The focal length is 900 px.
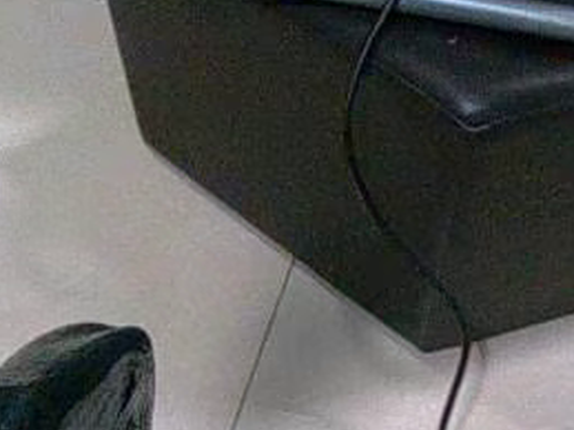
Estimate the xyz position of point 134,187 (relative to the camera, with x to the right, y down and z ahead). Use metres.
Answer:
(-0.152, -0.026, 0.934)

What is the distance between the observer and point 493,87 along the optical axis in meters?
0.565

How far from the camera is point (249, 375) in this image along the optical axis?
80.5 centimetres

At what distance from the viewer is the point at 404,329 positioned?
2.642 ft

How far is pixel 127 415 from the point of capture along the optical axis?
9.6 cm

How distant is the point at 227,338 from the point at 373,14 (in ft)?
1.150

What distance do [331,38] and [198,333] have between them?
1.107 feet

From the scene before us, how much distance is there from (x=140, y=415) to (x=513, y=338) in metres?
0.759

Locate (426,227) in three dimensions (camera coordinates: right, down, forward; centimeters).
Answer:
(10.3, 1.0, 67.0)

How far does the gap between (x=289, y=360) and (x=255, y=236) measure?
0.142 meters

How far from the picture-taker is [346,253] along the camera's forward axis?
79.0cm

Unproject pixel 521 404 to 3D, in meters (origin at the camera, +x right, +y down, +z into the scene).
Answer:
(0.207, 0.168, 0.779)

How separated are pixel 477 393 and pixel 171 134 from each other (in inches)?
14.88

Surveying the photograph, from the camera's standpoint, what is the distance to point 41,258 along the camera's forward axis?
88.7 cm

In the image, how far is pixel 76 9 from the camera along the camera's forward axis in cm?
109.3

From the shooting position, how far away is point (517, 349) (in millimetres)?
815

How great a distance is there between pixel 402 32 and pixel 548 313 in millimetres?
346

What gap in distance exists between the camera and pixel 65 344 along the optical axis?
9.2 centimetres
